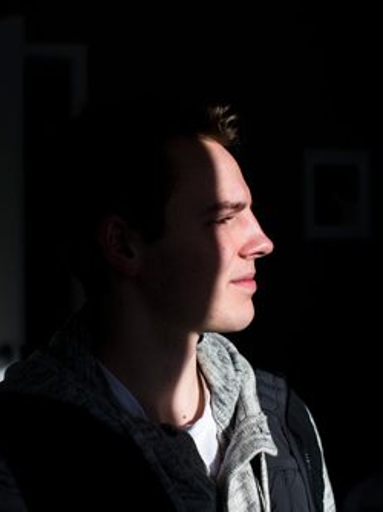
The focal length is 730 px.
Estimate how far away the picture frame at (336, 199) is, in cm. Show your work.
Opposite edges: (336, 150), (336, 237)
Real size ≈ 37.4 cm
Apparent size = 237 - 150 = 87 px
Depth = focal length × real size / apparent size = 730 × 37.4 / 87 = 313.8 cm
